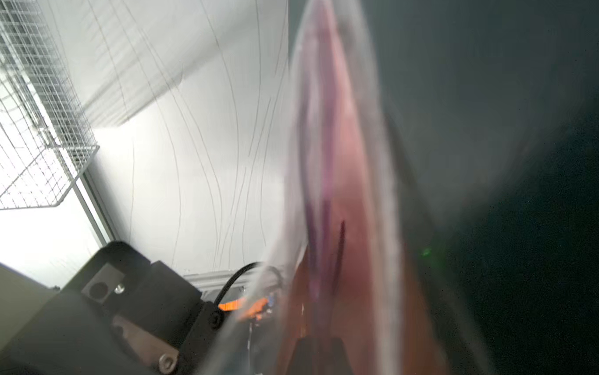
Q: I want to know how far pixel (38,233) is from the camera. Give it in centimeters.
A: Around 62.1 centimeters.
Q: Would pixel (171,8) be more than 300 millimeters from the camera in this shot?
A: Yes.
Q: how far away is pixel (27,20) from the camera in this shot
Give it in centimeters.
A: Around 40.4 centimeters.
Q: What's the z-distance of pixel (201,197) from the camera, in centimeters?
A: Around 60.8 centimeters.
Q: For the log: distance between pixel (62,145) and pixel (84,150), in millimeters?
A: Around 29 millimeters.
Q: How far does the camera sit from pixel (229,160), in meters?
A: Around 0.564 meters.
